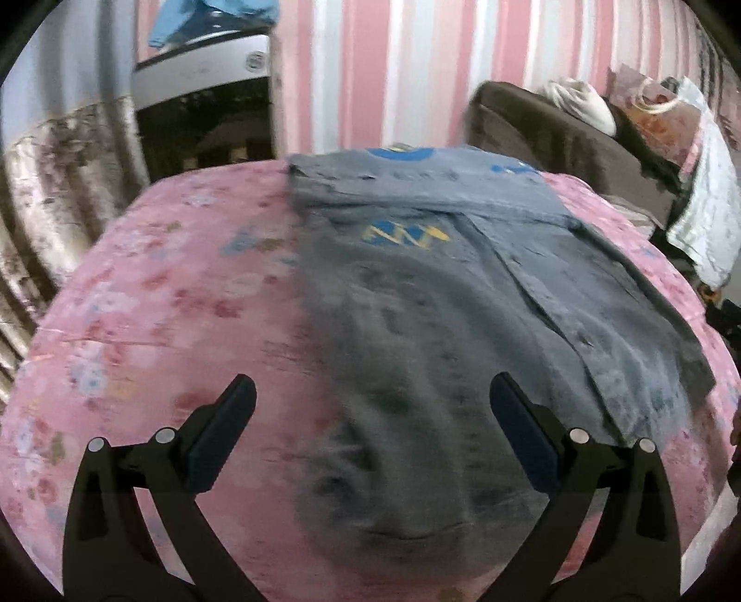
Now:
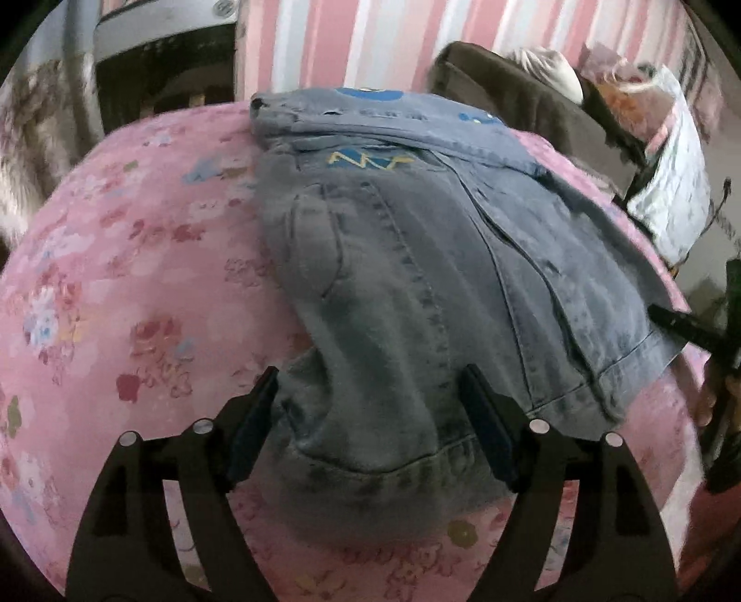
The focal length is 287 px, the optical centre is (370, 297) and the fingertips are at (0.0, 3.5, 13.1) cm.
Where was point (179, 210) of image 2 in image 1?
[220, 283]
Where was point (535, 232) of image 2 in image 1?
[569, 298]
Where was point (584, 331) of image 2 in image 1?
[616, 398]
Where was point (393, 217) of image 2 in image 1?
[429, 299]
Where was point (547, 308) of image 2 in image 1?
[581, 382]
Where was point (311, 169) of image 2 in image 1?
[347, 245]
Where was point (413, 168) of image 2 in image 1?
[447, 239]
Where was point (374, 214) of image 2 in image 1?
[411, 296]
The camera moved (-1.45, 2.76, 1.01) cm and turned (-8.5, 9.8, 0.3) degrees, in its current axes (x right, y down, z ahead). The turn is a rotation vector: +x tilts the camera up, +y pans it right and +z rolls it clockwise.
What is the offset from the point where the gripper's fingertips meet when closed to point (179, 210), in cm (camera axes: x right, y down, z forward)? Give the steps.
Same point in image 1: (220, 283)
Lens distortion: too large to triangulate
Estimated depth ~ 18.9 cm
Right of the camera ~ -15.6 cm
Down from the camera ~ -7.1 cm
Offset = (right, down, depth) - fingertips = (-15.6, -7.1, 18.9) - (0.0, 3.5, 13.1) = (-15.6, -10.6, 5.8) cm
Is that point where the fingertips would close? no
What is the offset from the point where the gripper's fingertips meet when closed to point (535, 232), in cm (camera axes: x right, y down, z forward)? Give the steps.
Same point in image 1: (569, 298)
Lens distortion: too large to triangulate
Estimated depth ~ 22.9 cm
Right of the camera ~ 15.3 cm
Down from the camera ~ -6.0 cm
Offset = (right, down, depth) - fingertips = (15.3, -6.0, 22.9) - (0.0, 3.5, 13.1) = (15.3, -9.5, 9.8) cm
Is that point where the fingertips would close? no
